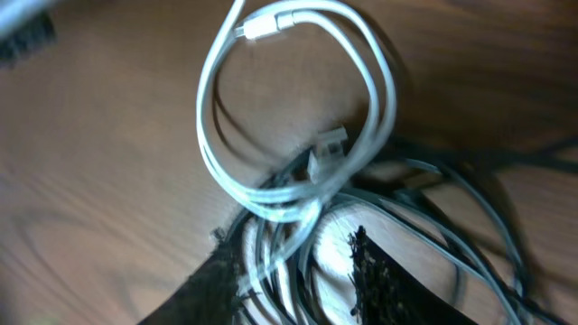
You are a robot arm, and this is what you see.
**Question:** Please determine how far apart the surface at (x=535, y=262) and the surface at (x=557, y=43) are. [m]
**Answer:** About 0.089 metres, straight-line.

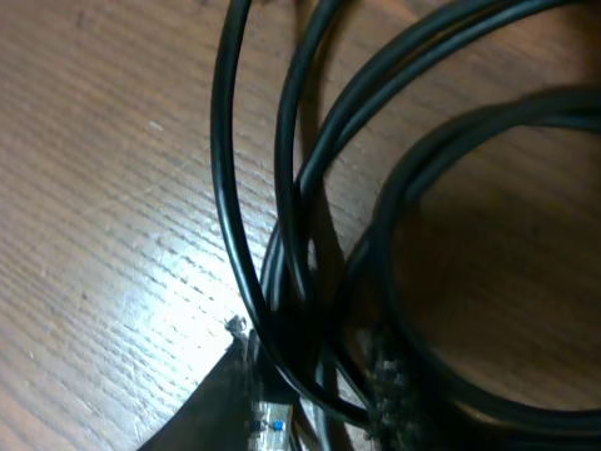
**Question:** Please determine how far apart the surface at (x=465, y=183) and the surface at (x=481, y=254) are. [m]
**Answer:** About 0.018 metres, straight-line.

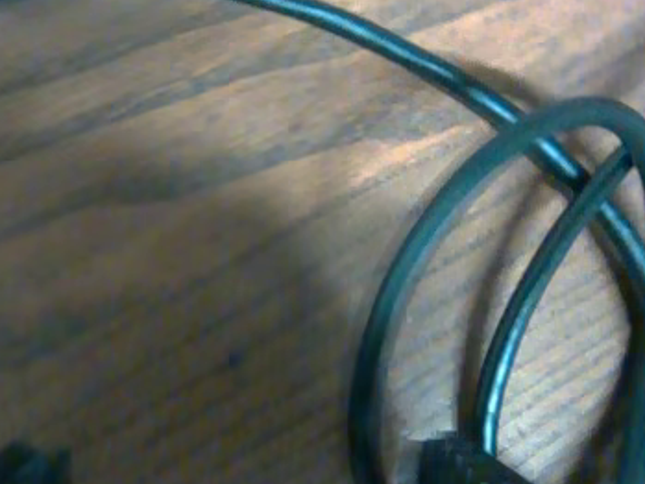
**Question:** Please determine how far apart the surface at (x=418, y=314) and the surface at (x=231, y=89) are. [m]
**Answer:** About 0.055 metres, straight-line.

